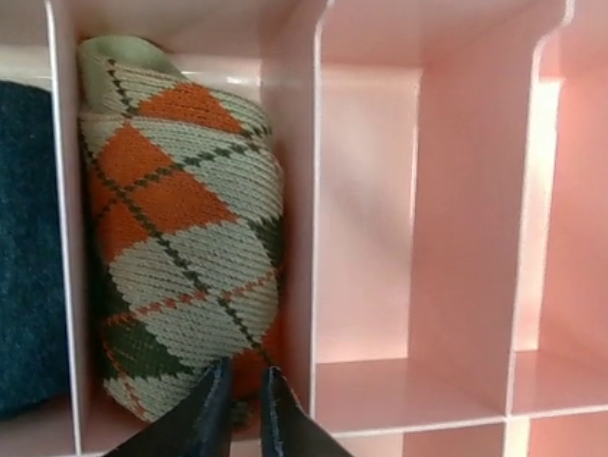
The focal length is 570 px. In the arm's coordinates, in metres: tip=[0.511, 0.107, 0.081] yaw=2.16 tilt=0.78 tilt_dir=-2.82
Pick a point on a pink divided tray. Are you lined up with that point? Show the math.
Pink divided tray: pixel (506, 133)
Spot straight below the gripper: (246, 377)
Error right in the image ≈ 0.073 m
Error up in the image ≈ 0.066 m
Image right, in the arm's axes = (cos(yaw), sin(yaw)) = (cos(2.16), sin(2.16)) = (-0.556, 0.831)
Image up, in the arm's axes = (-sin(yaw), cos(yaw)) = (-0.831, -0.556)
Move = error right * image right + error up * image up = 0.073 * (-0.556, 0.831) + 0.066 * (-0.831, -0.556) = (-0.095, 0.024) m
Goal = tip + move = (0.511, 0.107) + (-0.095, 0.024) = (0.416, 0.131) m
Length of the move = sqrt((-0.095)^2 + 0.024^2) = 0.098 m
Lined up (within 0.02 m)? 0.098 >= 0.02, so no
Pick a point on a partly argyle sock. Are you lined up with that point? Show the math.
Partly argyle sock: pixel (182, 170)
Spot straight below the gripper: (246, 377)
Error right in the image ≈ -0.017 m
Error up in the image ≈ 0.052 m
Image right, in the arm's axes = (cos(yaw), sin(yaw)) = (cos(2.16), sin(2.16)) = (-0.556, 0.831)
Image up, in the arm's axes = (-sin(yaw), cos(yaw)) = (-0.831, -0.556)
Move = error right * image right + error up * image up = -0.017 * (-0.556, 0.831) + 0.052 * (-0.831, -0.556) = (-0.034, -0.043) m
Goal = tip + move = (0.511, 0.107) + (-0.034, -0.043) = (0.477, 0.064) m
Length of the move = sqrt((-0.034)^2 + (-0.043)^2) = 0.055 m
Lined up (within 0.02 m)? 0.055 >= 0.02, so no
